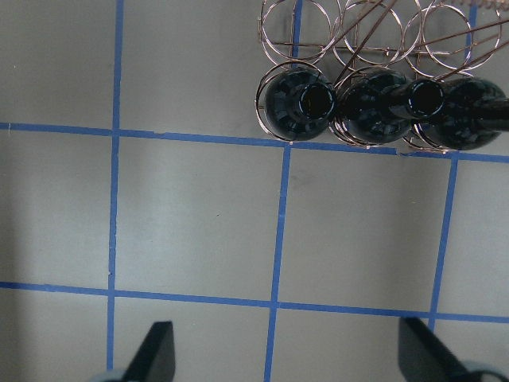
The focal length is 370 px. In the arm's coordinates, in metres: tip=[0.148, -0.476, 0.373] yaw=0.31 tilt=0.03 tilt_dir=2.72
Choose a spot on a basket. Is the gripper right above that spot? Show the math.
Basket: at (294, 28)
Spot straight below the gripper: (271, 212)
Offset right in the picture ≈ 0.035 m
Offset up in the picture ≈ 0.252 m
Picture right, in the arm's axes = (cos(yaw), sin(yaw)) = (cos(0.31), sin(0.31)) = (0.952, 0.305)
Picture up, in the arm's axes = (-sin(yaw), cos(yaw)) = (-0.305, 0.952)
Move = offset right × picture right + offset up × picture up = 0.035 × (0.952, 0.305) + 0.252 × (-0.305, 0.952) = (-0.044, 0.251) m
Target = tip + move = (0.148, -0.476) + (-0.044, 0.251) = (0.104, -0.225) m
Distance to move = √((-0.044)² + 0.251²) = 0.255 m
Lined up (within 0.02 m)? 0.255 ≥ 0.02, so no
